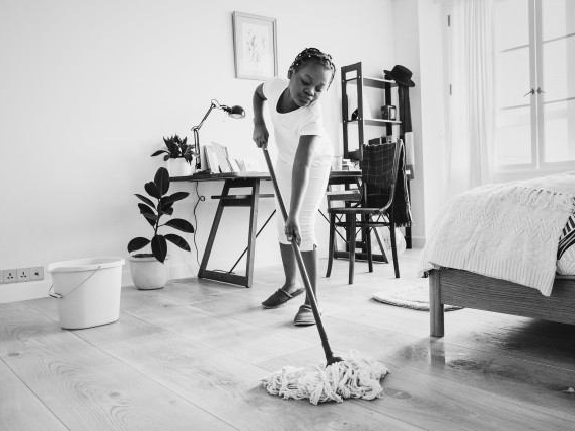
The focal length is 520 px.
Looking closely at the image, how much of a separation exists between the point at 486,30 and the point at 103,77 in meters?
3.14

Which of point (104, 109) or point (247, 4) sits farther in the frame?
point (247, 4)

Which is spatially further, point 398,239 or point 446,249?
point 398,239

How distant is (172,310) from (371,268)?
4.92 ft

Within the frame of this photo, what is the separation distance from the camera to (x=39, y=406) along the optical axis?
4.65 ft

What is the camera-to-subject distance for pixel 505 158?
442 cm

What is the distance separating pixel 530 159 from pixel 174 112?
2.89 m

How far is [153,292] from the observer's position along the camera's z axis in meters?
3.10

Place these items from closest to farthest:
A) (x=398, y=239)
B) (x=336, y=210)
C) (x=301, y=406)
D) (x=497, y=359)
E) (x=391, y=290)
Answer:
1. (x=301, y=406)
2. (x=497, y=359)
3. (x=391, y=290)
4. (x=336, y=210)
5. (x=398, y=239)

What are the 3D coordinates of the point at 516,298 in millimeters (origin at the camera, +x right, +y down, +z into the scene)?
(735, 267, 1656)

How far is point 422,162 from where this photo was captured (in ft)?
15.6

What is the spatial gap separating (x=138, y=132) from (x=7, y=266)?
1132mm

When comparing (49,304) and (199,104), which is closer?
(49,304)

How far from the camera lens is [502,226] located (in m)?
1.67

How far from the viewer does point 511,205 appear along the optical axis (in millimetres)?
1677

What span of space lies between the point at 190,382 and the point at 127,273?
199 centimetres

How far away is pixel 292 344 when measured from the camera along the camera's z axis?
1888 millimetres

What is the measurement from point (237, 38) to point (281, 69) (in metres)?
0.46

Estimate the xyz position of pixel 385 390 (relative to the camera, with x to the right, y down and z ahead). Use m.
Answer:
(0.27, 0.48, 1.41)

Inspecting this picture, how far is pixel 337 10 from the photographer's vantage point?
454 cm

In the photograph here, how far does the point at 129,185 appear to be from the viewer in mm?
3386

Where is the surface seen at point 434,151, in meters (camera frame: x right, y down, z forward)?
(1.39, -0.60, 4.89)

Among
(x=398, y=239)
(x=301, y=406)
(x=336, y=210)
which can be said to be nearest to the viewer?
(x=301, y=406)
